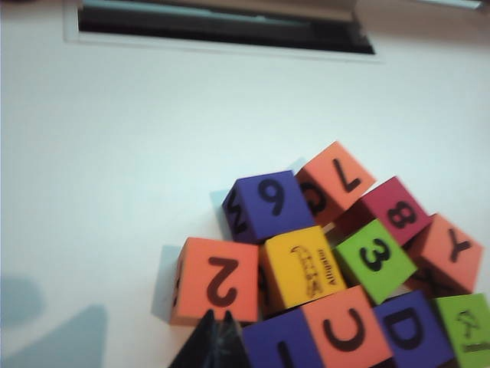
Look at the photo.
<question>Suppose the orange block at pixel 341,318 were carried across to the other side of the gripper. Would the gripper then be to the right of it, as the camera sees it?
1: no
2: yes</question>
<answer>2: yes</answer>
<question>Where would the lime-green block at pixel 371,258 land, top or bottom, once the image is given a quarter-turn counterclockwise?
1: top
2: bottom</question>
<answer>1: top</answer>
